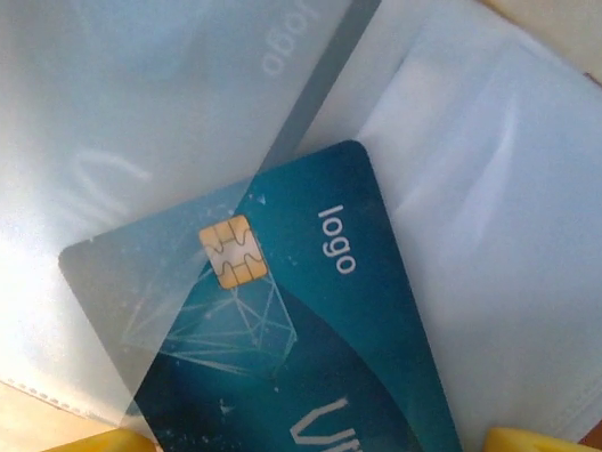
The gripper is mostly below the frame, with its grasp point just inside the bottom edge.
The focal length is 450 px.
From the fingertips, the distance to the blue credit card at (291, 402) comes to 0.6 in.
